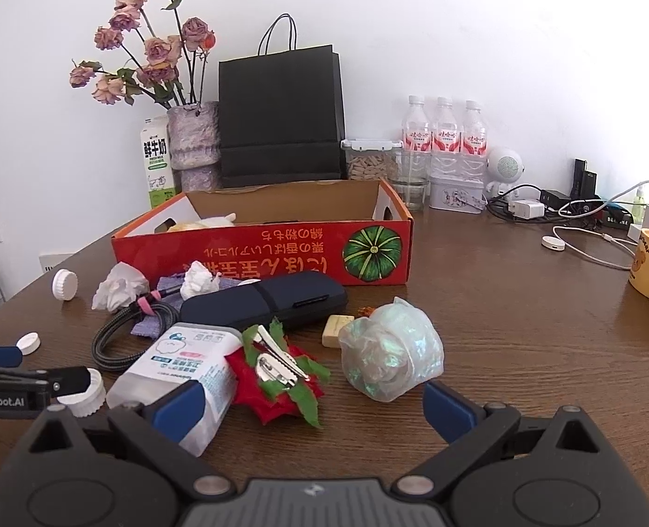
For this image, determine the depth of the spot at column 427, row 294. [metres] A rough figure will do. 0.34 meters
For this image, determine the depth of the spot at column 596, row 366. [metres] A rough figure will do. 0.21 meters
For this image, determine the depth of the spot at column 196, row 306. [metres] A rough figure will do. 0.27 meters
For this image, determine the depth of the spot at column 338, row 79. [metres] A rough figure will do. 0.63 meters
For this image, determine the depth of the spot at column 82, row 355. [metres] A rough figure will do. 0.26 meters
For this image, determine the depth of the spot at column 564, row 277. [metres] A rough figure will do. 0.37 meters
